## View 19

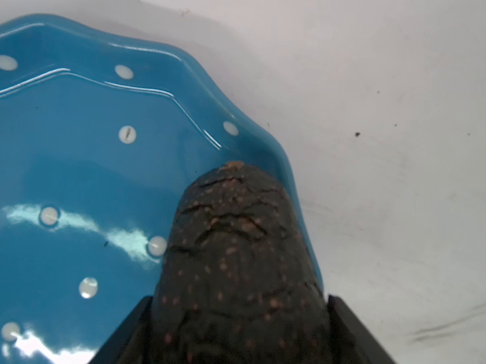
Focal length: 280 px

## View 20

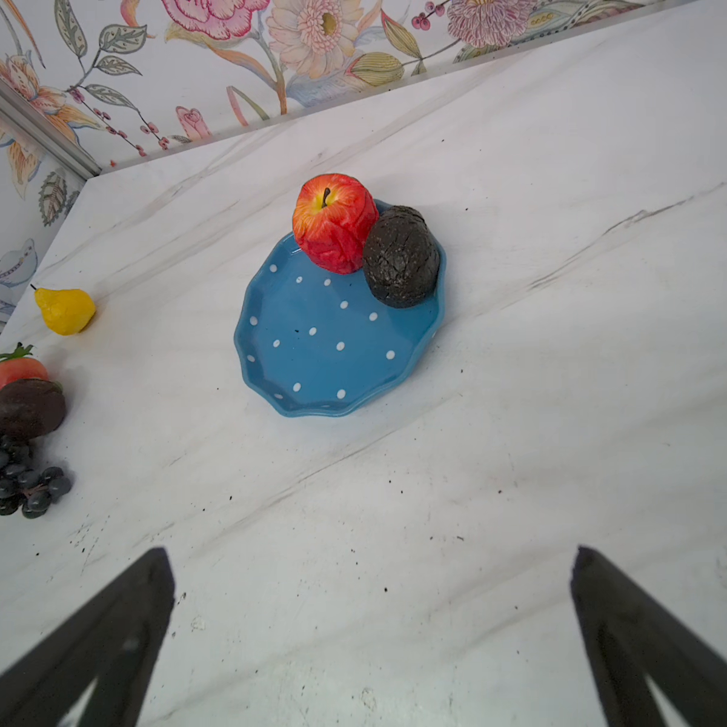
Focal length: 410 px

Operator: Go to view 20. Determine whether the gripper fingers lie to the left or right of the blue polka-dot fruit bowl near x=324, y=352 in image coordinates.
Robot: right
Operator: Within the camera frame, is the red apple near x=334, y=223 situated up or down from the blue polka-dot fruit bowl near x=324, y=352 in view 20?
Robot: up
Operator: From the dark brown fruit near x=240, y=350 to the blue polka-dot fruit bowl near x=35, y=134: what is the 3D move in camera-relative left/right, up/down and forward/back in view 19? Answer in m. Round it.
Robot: 0.08 meters to the left; 0.05 meters up; 0.04 meters forward
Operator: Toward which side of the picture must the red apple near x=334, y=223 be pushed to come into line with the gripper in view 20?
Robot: right
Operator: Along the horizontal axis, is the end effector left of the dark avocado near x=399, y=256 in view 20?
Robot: yep
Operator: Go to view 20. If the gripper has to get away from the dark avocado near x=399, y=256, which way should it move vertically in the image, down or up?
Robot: down
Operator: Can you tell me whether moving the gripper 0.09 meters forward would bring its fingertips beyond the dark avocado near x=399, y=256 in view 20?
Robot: nope
